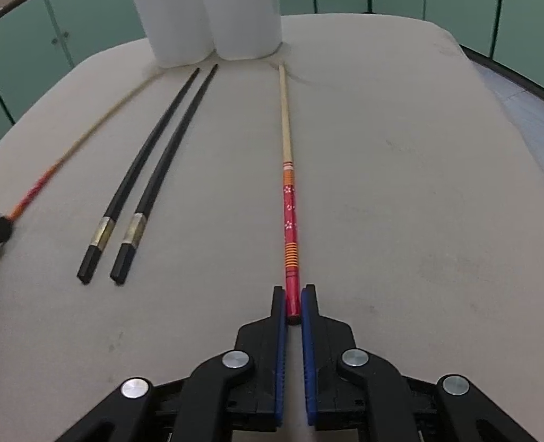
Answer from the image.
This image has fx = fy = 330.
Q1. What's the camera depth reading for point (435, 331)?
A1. 10.9 cm

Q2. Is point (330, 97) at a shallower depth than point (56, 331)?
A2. no

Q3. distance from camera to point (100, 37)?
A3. 123.9 cm

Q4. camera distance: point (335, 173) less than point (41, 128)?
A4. yes

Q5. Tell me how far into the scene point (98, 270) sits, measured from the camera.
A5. 15.5 cm

